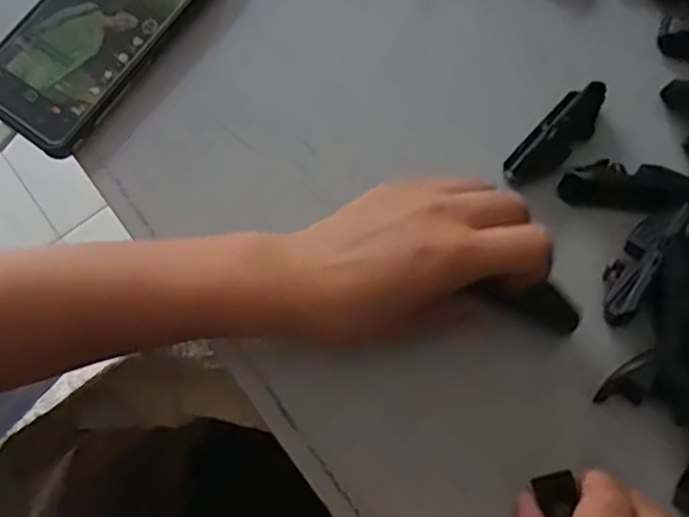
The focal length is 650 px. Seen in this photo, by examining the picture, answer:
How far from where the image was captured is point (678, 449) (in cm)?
33.8

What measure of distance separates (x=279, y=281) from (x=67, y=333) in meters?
0.10

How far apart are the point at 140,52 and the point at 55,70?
5.1cm

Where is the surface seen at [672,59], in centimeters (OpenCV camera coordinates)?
(18.9, -11.7, 40.0)

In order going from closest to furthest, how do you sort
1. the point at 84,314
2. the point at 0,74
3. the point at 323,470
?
the point at 84,314
the point at 323,470
the point at 0,74

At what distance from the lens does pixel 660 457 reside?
0.34 metres

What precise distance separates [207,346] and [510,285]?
0.532ft

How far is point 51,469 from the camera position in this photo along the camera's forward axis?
0.35 metres

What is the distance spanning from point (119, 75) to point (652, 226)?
30.5 cm

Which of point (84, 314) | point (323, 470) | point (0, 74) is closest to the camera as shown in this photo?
point (84, 314)

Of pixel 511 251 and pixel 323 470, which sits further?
pixel 323 470

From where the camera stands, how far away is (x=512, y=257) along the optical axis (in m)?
0.29

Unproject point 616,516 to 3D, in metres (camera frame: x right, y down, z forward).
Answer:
(0.108, 0.104, 0.278)

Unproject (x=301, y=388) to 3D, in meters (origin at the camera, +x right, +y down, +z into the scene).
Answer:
(-0.024, 0.068, 0.341)

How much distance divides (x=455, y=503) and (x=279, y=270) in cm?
15.1

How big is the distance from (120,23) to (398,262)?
226mm

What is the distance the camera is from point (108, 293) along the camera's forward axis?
28.2 cm

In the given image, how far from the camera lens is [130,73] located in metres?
0.37

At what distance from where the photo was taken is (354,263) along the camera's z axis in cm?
29.3

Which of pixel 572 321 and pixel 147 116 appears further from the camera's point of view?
pixel 147 116

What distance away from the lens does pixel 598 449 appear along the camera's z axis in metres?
0.34

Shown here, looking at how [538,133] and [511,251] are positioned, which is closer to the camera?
[511,251]

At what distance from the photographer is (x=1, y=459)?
12.96 inches
